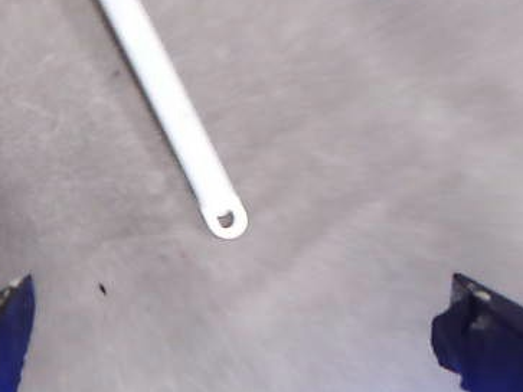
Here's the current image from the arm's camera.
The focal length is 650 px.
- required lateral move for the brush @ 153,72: left
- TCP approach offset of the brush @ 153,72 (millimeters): 245
